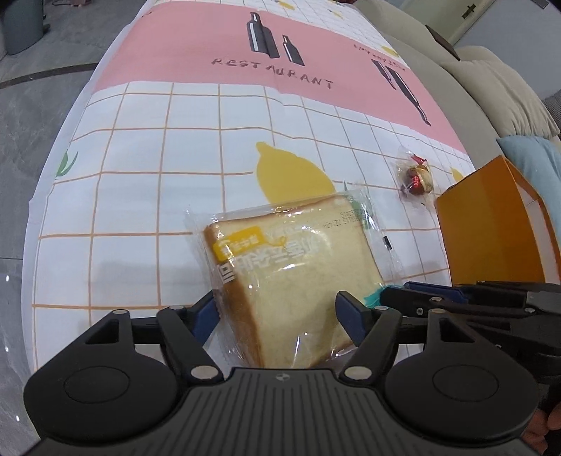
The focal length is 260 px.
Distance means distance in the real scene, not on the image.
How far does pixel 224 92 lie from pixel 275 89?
0.196ft

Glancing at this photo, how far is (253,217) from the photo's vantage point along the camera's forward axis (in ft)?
0.509

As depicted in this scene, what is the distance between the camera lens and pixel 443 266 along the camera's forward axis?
0.842ft

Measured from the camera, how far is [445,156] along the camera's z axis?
36.9cm

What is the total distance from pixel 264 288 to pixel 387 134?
28.1 cm

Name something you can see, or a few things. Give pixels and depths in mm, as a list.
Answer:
- checked tablecloth [140,175]: 173 mm

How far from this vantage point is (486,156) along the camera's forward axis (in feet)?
1.598

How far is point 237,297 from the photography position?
0.137m

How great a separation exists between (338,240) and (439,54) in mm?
1163

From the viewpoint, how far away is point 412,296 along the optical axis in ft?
0.483

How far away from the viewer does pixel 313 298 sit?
145mm

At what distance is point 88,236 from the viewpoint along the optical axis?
0.143 m

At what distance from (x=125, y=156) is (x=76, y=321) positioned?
128 mm

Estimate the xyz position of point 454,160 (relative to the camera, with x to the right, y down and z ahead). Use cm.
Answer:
(31.0, -13.3, 38.4)

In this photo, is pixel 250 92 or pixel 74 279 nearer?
pixel 74 279

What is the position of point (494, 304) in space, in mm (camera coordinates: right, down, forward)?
(154, 51, 138)

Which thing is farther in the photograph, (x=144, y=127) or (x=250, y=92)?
(x=250, y=92)
